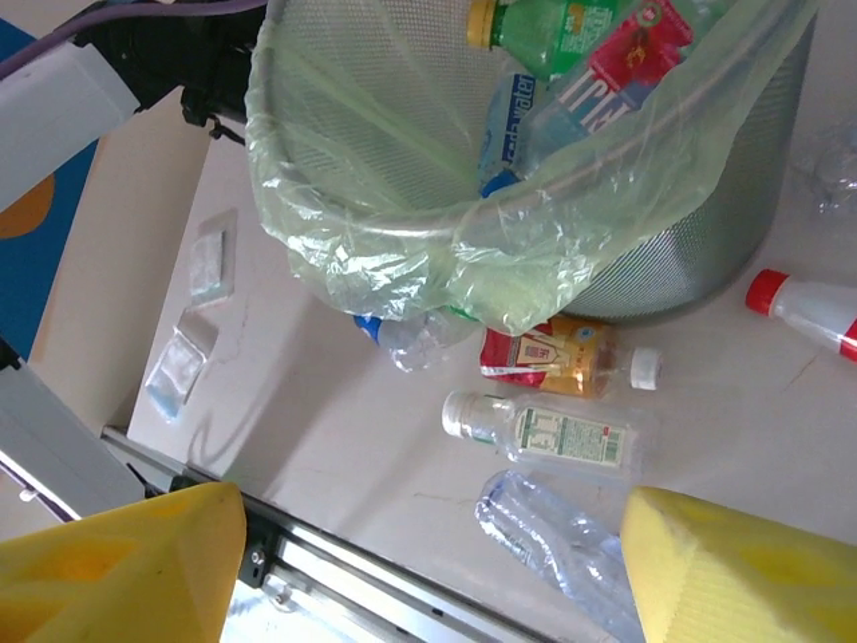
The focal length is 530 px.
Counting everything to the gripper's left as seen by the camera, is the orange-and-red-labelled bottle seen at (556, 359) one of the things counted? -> no
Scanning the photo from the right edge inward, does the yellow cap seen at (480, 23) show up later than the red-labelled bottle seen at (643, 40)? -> yes
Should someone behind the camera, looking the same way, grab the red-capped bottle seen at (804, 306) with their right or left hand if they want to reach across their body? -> left
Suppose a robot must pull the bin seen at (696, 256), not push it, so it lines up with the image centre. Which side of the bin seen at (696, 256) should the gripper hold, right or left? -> left
